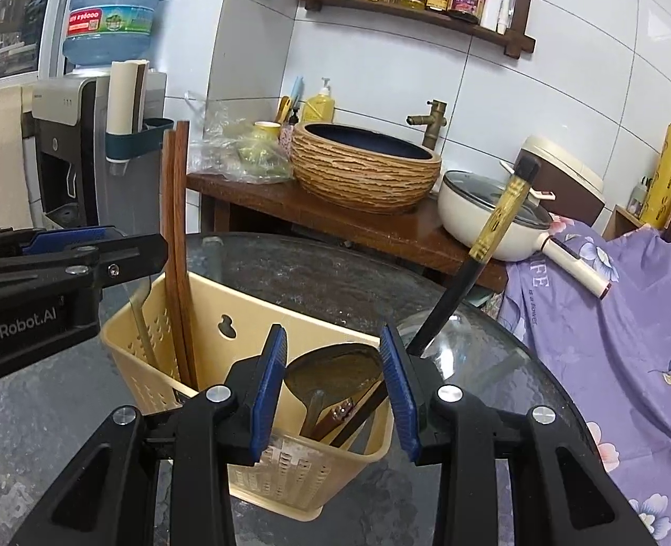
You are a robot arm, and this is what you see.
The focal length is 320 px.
The real-world distance between the spot at pixel (591,204) and the spot at pixel (246,440) is approximately 38 inches.
The real-world distance between the spot at pixel (520,395) and the spot at pixel (330,295) is approximately 12 inches.
The real-world distance between the spot at pixel (112,418) and the spot at pixel (369,126) is approximately 42 inches.
From the viewpoint of this photo, the spot at pixel (591,204) is 26 inches away.
The picture puts the spot at pixel (296,292) at a depth of 18 inches.
The scene depth at the spot at pixel (246,440) is 3 inches.
Of the spot at pixel (520,395) and the spot at pixel (369,126), nearest the camera position is the spot at pixel (520,395).
Between the spot at pixel (330,295) and the spot at pixel (112,418), the one lying at greater depth is the spot at pixel (330,295).
